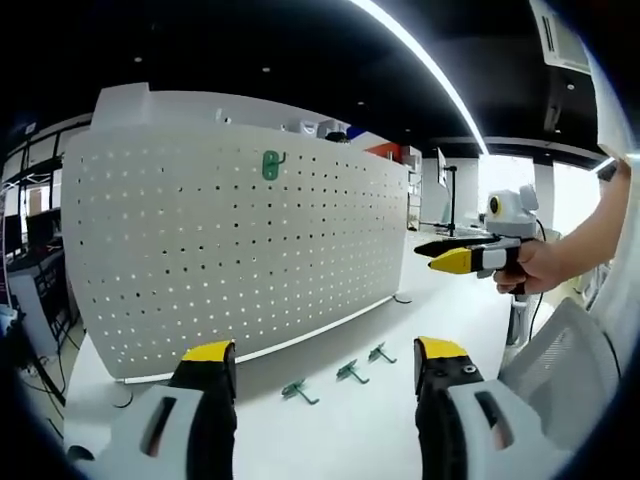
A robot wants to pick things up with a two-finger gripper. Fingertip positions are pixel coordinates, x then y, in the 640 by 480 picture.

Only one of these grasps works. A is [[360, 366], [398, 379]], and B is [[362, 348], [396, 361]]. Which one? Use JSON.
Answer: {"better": "B", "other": "misses"}

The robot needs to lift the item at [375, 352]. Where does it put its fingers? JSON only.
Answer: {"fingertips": [[357, 361], [393, 346]]}

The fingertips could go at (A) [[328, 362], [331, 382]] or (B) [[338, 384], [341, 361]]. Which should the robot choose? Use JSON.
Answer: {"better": "B", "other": "misses"}

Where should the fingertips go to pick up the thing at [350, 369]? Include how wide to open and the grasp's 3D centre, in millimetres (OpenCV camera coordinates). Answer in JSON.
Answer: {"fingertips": [[345, 359], [351, 383]], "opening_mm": 59, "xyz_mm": [41, 205, 299]}

